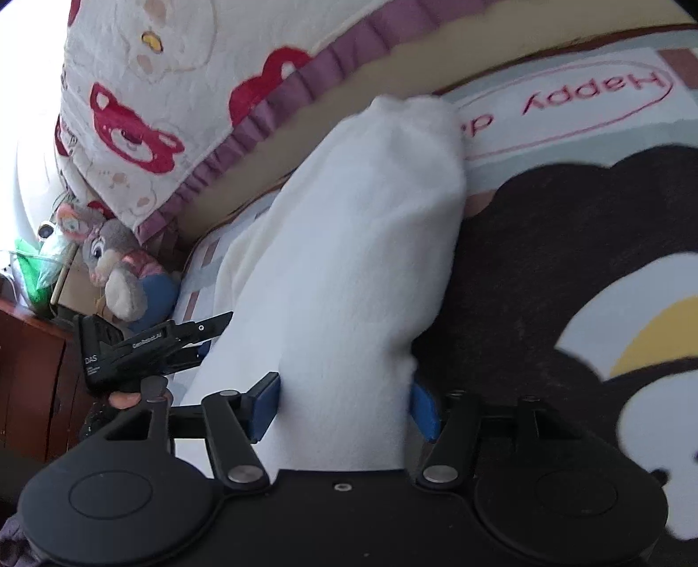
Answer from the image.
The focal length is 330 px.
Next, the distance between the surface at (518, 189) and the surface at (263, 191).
The distance is about 20.3 inches.
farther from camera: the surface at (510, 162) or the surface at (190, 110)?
The surface at (190, 110), by depth.
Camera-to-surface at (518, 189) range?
8.1 inches, roughly.
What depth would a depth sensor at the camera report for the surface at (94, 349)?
About 10.5 inches from the camera.
